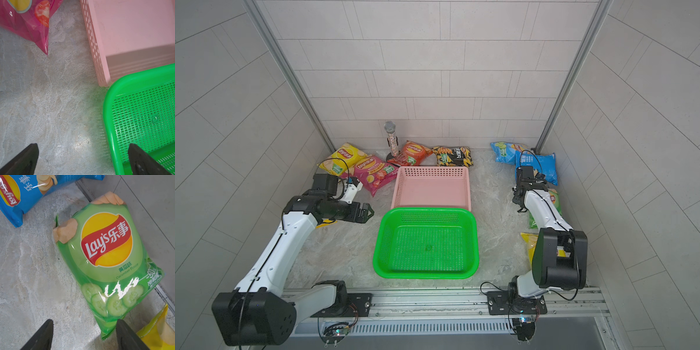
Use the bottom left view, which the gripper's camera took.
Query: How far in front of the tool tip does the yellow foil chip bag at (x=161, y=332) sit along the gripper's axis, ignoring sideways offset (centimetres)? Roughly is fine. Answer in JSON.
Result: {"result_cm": 4}
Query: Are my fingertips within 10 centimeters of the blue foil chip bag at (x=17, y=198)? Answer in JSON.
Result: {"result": false}
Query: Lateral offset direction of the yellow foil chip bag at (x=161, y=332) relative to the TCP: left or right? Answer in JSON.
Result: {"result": "right"}
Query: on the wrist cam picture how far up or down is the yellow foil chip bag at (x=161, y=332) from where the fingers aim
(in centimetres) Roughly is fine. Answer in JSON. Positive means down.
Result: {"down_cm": 7}
